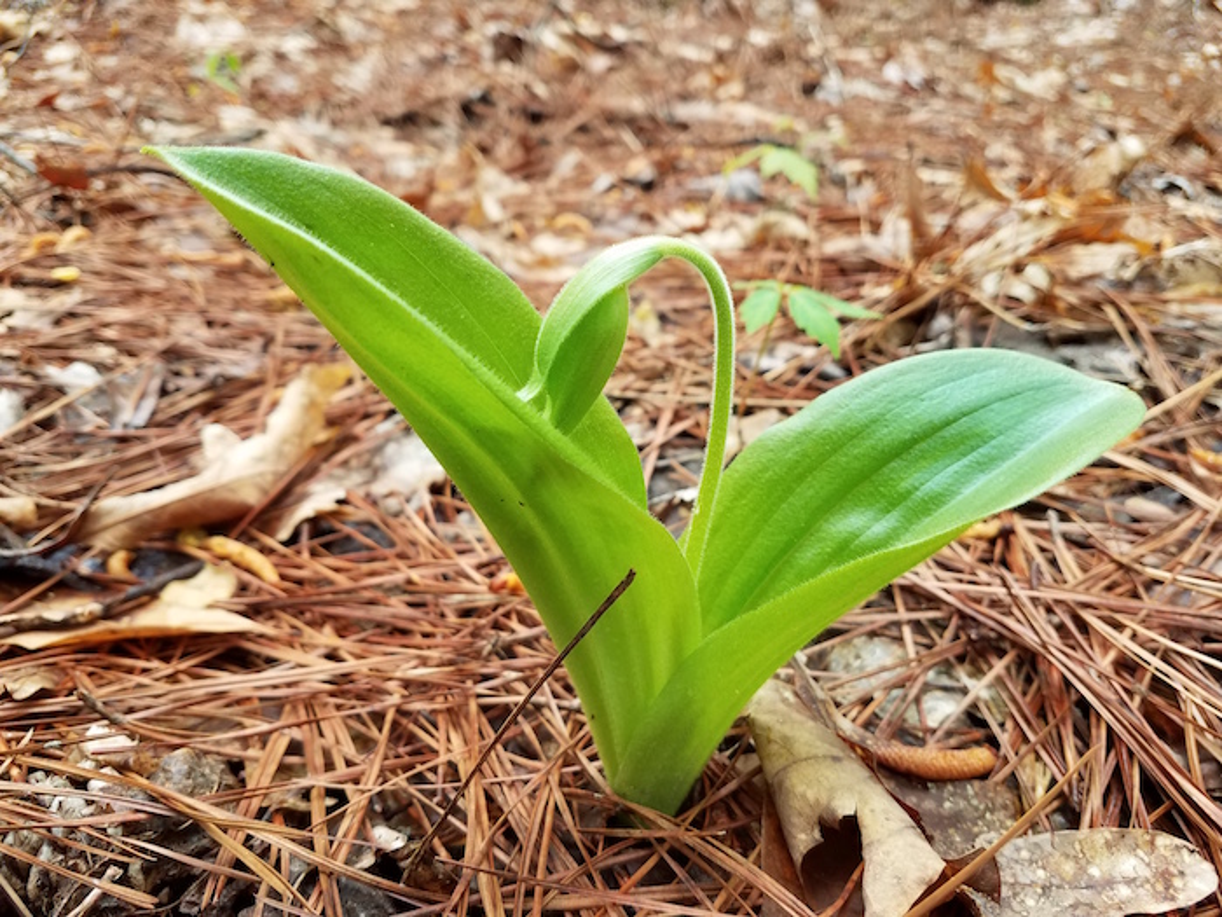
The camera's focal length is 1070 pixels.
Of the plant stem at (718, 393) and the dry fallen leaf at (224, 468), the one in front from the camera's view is the plant stem.
